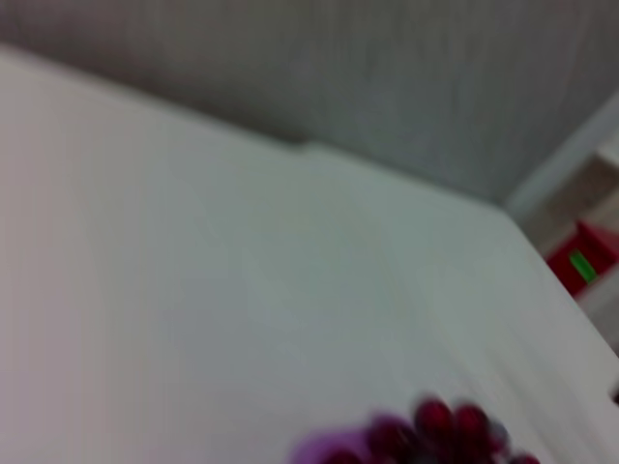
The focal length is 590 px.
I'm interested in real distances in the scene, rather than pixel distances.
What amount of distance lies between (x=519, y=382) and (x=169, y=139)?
0.35 m

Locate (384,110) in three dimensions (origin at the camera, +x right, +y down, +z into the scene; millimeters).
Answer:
(84, -129, 611)

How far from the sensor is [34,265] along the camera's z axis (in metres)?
0.29

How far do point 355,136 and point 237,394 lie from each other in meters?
0.38

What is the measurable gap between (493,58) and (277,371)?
43.7 centimetres

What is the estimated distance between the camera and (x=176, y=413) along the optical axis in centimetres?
28.2

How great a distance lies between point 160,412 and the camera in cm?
27.7

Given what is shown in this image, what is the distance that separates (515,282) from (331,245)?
28.3cm

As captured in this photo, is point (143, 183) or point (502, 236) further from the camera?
point (502, 236)

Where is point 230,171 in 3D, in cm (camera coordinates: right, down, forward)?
(-5.6, -4.9, 45.6)

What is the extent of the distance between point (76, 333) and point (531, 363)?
1.367 ft

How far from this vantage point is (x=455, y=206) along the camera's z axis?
710mm

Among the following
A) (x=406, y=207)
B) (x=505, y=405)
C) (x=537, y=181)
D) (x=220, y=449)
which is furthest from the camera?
(x=537, y=181)

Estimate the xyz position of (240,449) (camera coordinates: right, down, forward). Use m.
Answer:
(-0.031, 0.105, 0.290)

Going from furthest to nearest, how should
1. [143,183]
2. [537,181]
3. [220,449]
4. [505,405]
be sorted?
1. [537,181]
2. [505,405]
3. [143,183]
4. [220,449]

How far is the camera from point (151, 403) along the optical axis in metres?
0.28

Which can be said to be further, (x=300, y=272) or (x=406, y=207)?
(x=406, y=207)

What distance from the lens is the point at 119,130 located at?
40.1 centimetres

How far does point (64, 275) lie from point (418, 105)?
0.43m

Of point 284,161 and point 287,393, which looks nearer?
point 287,393

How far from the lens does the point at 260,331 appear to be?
0.35 meters

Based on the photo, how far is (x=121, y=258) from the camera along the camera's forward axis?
32.8 centimetres

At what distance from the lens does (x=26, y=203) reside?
0.31 metres
